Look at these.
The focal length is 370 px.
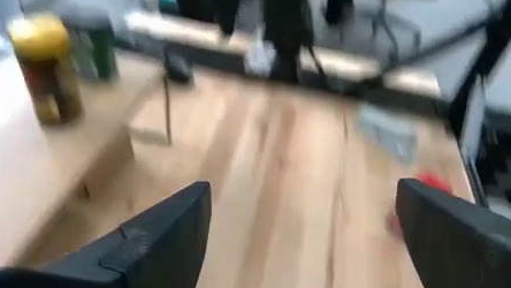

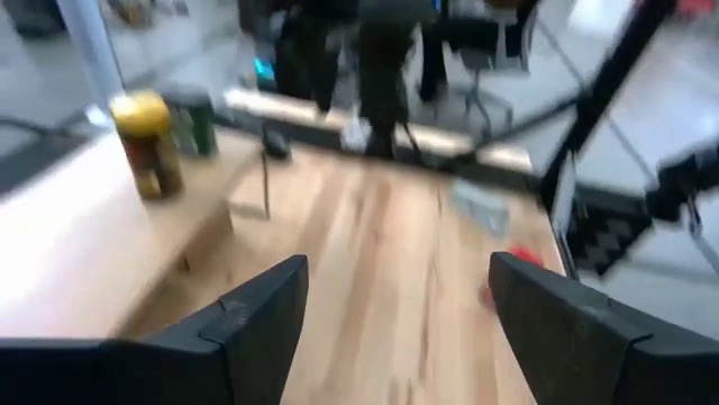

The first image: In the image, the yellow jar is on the left.
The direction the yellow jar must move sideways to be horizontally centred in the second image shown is right.
